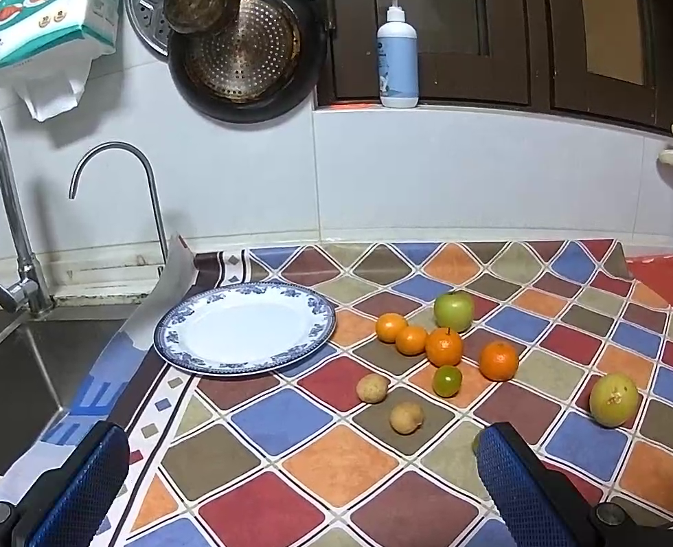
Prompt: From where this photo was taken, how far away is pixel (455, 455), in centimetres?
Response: 30.8 centimetres

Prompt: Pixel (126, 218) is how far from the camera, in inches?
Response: 25.5 inches

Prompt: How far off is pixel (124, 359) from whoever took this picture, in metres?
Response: 0.447 metres

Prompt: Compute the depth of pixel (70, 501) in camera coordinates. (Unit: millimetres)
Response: 64 millimetres

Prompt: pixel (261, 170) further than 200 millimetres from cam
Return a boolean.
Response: true

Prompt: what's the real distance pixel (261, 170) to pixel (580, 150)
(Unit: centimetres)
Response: 52.4 centimetres

